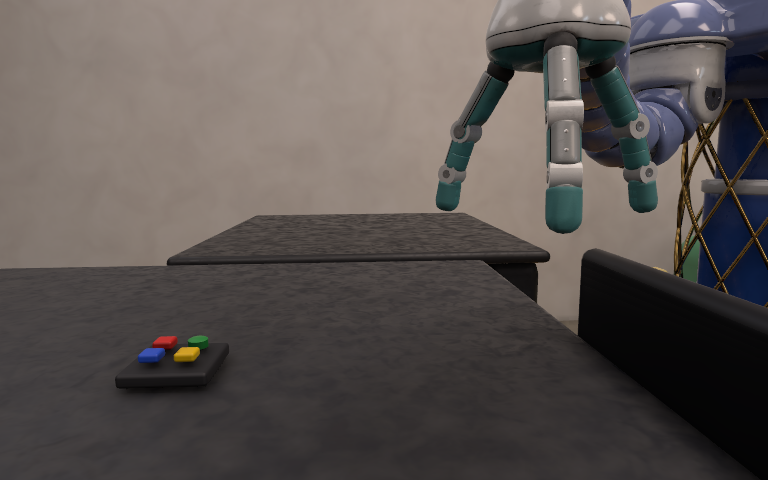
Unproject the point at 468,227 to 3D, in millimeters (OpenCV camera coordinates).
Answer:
(365, -54, 2137)

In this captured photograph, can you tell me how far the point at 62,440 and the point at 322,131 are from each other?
332.7cm

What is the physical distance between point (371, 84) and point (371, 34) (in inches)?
13.75

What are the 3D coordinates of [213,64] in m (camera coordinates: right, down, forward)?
(-1.227, -1.263, 3.562)

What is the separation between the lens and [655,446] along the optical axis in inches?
18.83

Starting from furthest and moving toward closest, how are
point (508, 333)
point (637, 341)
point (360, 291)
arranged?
point (360, 291) > point (508, 333) > point (637, 341)

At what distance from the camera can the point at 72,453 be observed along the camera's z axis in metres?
0.475

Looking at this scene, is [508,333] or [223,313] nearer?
[508,333]

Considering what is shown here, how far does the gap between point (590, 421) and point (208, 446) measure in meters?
0.393

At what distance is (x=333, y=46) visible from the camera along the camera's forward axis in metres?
3.581

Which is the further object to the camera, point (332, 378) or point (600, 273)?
point (600, 273)

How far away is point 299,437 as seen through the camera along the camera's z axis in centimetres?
50.0

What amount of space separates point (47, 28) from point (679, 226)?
409.9 cm

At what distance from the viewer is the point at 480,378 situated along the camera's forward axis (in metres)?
0.633

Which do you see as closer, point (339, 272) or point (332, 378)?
point (332, 378)

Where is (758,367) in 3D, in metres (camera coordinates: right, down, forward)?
(0.326, 0.111, 0.431)

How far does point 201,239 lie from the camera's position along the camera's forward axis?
3.745 metres

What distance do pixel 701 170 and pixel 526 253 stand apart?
10.222 ft

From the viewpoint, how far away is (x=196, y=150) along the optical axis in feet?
11.962

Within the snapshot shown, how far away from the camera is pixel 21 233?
3.677 meters

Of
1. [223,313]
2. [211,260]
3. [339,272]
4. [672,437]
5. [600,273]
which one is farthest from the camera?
[211,260]

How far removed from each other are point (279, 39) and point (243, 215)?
4.282 ft

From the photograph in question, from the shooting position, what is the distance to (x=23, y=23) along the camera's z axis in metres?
3.463
